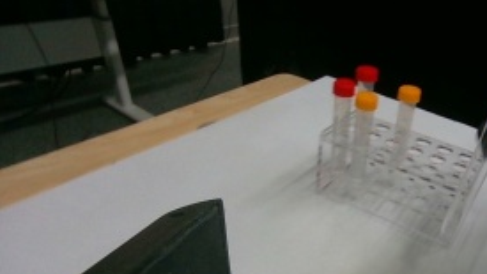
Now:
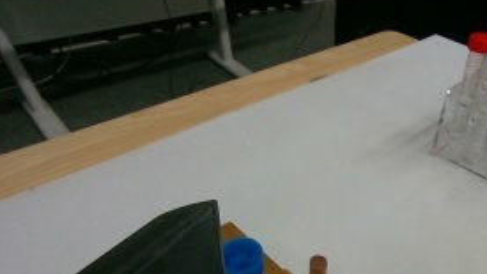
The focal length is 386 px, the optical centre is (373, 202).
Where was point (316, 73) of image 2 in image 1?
[204, 119]
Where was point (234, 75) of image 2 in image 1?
[134, 120]
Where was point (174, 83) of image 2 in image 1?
[63, 133]
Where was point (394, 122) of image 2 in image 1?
[281, 164]
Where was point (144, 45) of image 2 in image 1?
[24, 93]
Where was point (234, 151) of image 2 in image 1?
[105, 207]
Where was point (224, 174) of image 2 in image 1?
[91, 233]
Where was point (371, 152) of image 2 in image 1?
[255, 196]
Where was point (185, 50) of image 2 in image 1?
[76, 97]
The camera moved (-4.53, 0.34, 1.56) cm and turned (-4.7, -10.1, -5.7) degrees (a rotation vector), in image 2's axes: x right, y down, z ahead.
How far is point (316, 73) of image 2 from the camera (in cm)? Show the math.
Same point in image 1: (204, 119)
Lens distortion: small
Corrected for the turn = (204, 119) rotated by (4.7, 10.1, 5.7) degrees = (287, 78)
Parallax in x = 287 - 316 = -29 px
Pixels from centre = 287 - 373 = -86 px
Depth = (focal length × move right - pixels from centre × move ahead) / parallax = (386 × (-4.53) - (-86) × 1.56) / (-29) = (-1748.58 - (-134.16)) / (-29) = -1614.42 / (-29) = 55.7 cm
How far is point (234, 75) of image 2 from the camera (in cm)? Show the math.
Same point in image 1: (134, 120)
Lens distortion: small
Corrected for the turn = (134, 120) rotated by (4.7, 10.1, 5.7) degrees = (225, 76)
Parallax in x = 225 - 234 = -9 px, too small to triangulate
Estimated depth ≈ 171.0 cm
